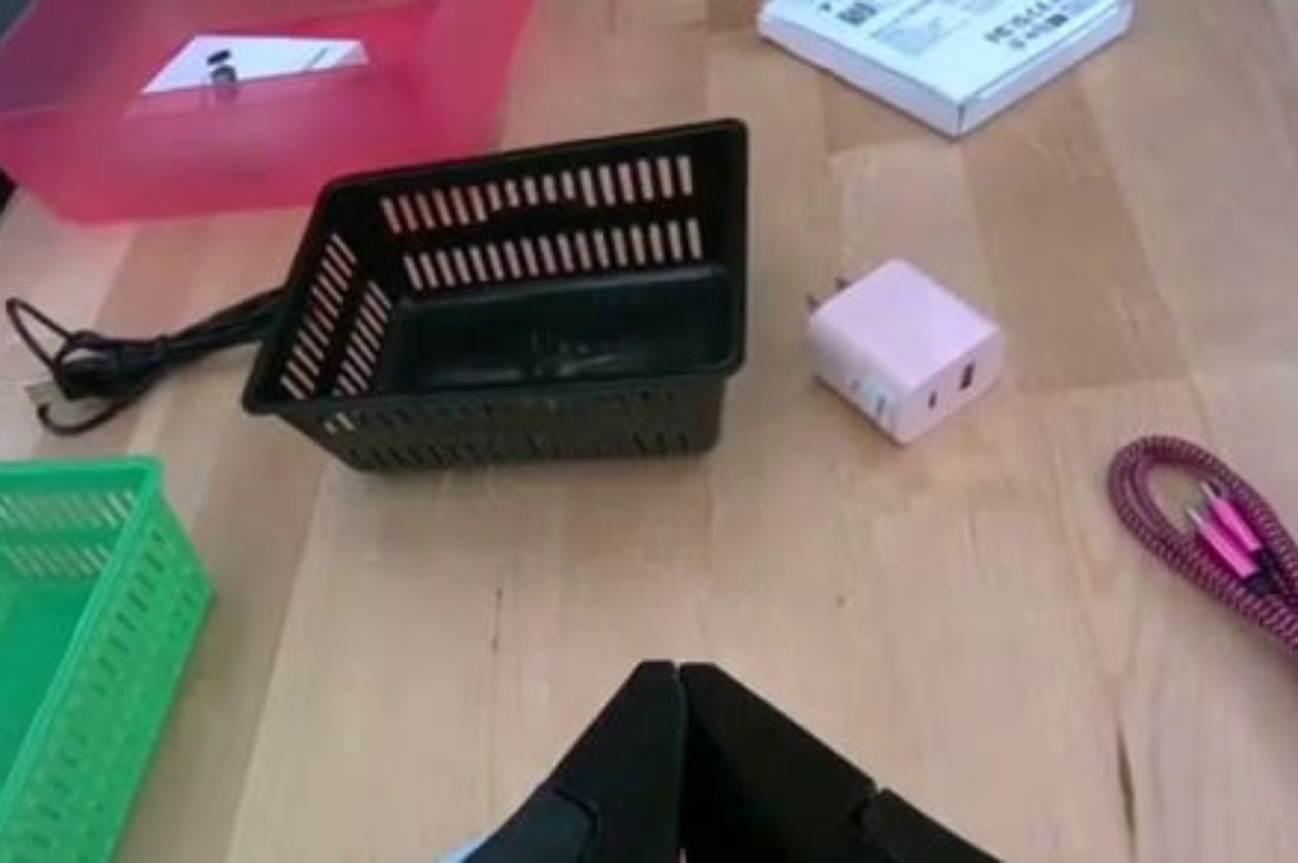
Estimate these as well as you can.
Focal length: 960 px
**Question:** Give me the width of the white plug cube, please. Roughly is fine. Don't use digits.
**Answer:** Five centimetres.

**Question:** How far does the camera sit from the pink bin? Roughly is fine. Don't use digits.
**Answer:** Forty-four centimetres.

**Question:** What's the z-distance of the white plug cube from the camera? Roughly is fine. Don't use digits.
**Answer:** Twenty-eight centimetres.

